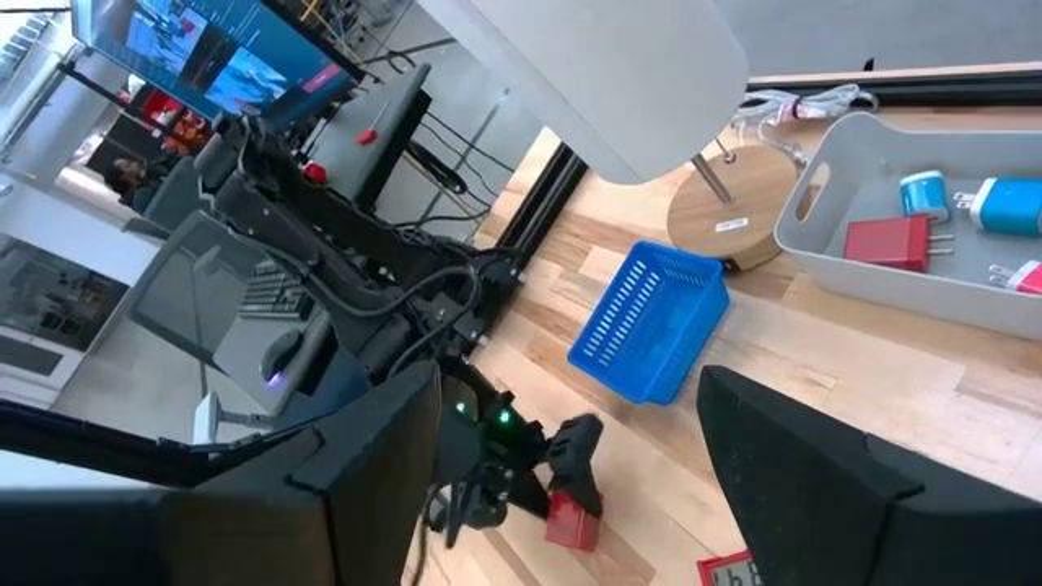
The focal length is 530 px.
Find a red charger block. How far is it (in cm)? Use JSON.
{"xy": [573, 526], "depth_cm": 50.1}
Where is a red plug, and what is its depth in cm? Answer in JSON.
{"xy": [888, 243], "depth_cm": 42.2}
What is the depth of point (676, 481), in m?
0.482
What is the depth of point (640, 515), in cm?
48.8
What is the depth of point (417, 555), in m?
0.662
